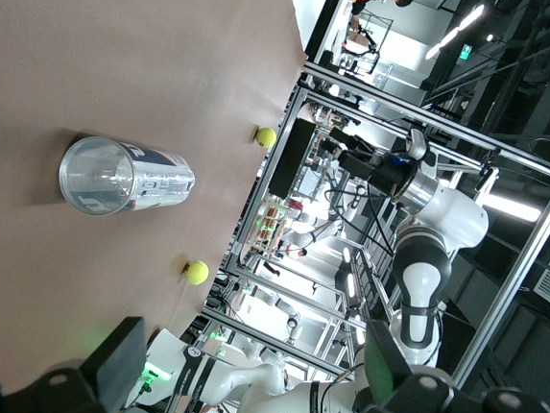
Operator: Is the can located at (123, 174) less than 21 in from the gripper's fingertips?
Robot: Yes
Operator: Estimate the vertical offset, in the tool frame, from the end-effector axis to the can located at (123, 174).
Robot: 2.7 in up
